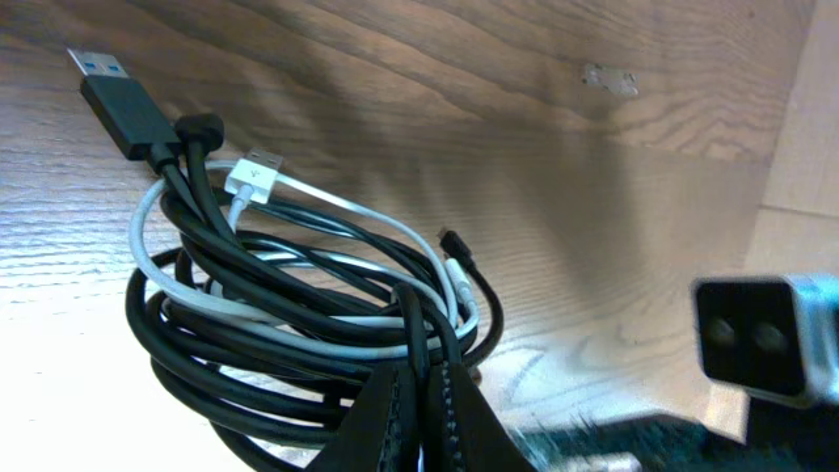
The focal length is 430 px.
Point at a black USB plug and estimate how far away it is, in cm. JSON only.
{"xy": [129, 116], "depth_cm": 11.5}
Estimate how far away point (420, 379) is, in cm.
8.9
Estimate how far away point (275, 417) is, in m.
0.107
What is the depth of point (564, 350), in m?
0.384
